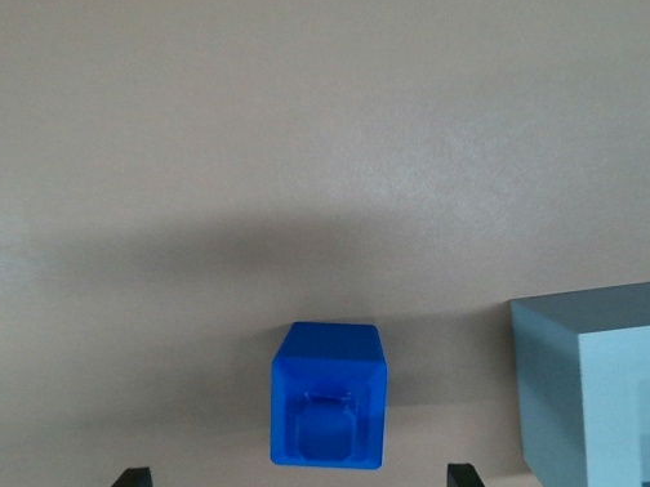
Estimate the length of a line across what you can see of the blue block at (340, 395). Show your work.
Real size ≈ 4.4 cm
Opposite edges: (272, 393), (385, 397)
Size in the image = √((385 - 272)² + (397 - 393)²) = 113 px
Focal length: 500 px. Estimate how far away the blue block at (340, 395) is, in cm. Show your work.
Depth = focal length · real size / size in the image = 500 · 4.4 / 113 = 19.5 cm
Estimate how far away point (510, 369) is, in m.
0.26
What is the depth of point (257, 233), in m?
0.26
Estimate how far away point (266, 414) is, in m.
0.27
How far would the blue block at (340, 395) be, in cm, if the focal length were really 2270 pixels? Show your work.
Depth = focal length · real size / size in the image = 2270 · 4.4 / 113 = 88.4 cm
